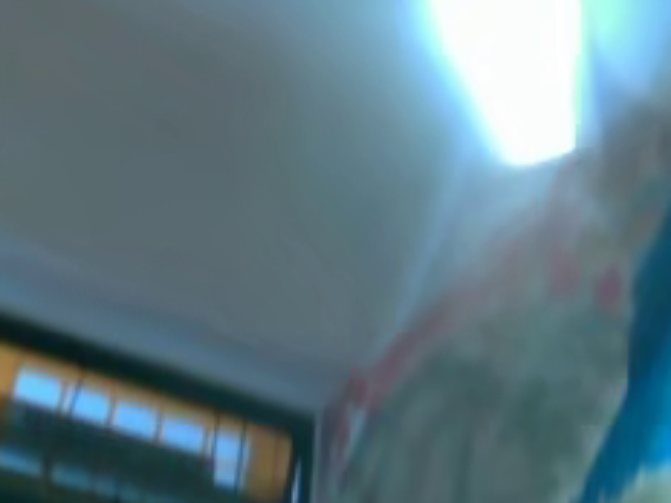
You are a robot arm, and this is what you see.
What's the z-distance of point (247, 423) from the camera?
2.78 metres.
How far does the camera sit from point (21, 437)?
2.41 metres.
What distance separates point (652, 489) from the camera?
1.56 metres.
